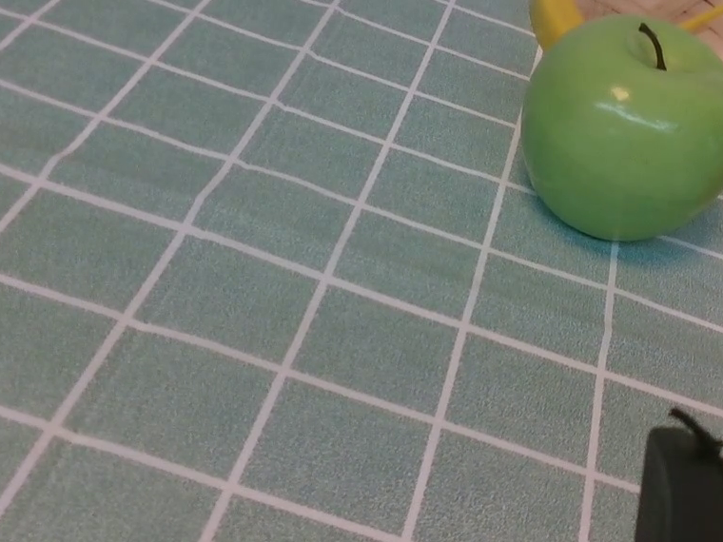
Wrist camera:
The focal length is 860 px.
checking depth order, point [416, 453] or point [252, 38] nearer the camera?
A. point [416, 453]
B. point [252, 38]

A.

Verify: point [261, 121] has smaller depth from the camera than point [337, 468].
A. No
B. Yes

A.

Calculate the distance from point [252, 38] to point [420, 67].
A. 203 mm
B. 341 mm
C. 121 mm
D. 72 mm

D.

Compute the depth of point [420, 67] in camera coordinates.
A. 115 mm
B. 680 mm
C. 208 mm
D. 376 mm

D.

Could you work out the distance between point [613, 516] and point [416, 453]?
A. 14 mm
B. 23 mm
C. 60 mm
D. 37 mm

C.

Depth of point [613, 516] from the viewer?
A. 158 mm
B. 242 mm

B.

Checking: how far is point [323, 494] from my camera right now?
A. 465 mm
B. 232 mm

B.

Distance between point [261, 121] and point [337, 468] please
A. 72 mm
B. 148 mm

B.

